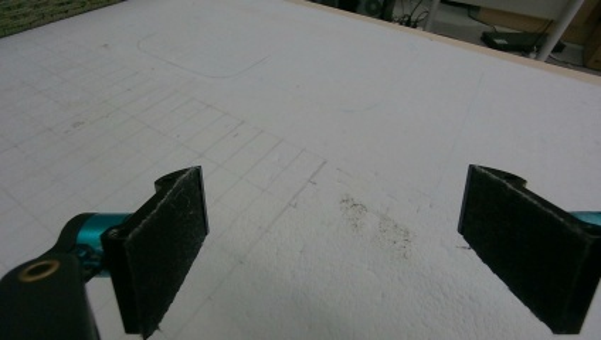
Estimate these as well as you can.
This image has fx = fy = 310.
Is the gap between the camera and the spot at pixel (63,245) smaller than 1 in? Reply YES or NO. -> NO
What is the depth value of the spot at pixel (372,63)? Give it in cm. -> 33.1 cm
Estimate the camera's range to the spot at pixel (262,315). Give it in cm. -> 15.0 cm
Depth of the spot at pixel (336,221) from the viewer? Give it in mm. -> 189 mm
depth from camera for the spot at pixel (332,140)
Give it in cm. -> 24.1 cm
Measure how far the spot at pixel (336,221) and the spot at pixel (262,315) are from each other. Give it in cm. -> 6.9 cm
